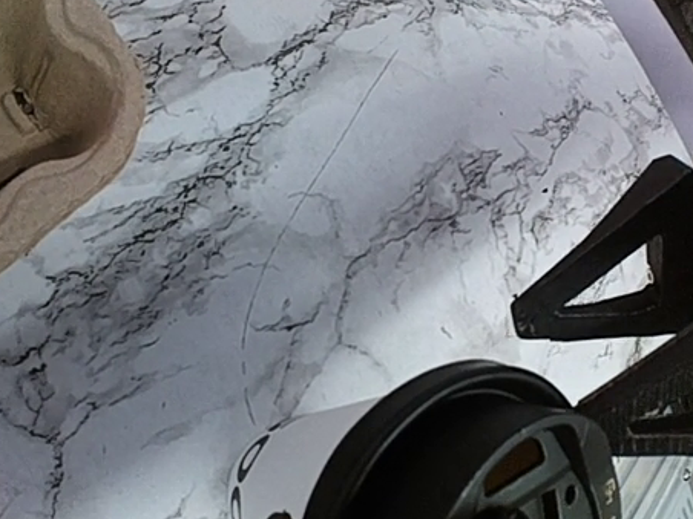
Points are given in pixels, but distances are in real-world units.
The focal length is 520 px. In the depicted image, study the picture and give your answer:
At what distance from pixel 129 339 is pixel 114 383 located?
0.057 feet

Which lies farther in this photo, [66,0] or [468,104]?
[468,104]

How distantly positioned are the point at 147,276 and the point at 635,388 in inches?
6.59

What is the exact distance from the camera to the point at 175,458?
6.92 inches

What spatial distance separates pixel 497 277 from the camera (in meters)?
0.272

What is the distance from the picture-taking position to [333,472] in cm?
8.9

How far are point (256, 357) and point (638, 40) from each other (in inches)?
21.50

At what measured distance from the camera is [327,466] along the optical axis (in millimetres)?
91

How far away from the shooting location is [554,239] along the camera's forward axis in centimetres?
30.4

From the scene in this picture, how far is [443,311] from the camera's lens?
24.9 centimetres

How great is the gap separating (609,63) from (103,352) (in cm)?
46.4

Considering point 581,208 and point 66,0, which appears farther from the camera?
point 581,208

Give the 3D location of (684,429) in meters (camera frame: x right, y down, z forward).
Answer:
(0.089, 0.046, 0.112)

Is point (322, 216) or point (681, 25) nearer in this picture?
point (681, 25)

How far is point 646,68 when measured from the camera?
49.1cm

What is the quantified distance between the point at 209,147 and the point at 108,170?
78 millimetres

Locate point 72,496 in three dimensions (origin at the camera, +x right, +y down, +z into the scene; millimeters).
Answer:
(-99, 83, 154)

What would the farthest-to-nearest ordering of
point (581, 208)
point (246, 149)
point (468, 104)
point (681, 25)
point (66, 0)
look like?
point (581, 208)
point (468, 104)
point (246, 149)
point (66, 0)
point (681, 25)

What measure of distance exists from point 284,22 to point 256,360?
0.169 meters

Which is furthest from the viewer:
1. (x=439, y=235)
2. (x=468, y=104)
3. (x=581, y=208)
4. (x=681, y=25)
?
(x=581, y=208)

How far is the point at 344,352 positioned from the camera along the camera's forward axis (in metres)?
0.219

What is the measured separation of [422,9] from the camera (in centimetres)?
30.3

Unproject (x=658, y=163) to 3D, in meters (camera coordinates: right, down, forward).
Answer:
(0.106, -0.034, 0.152)
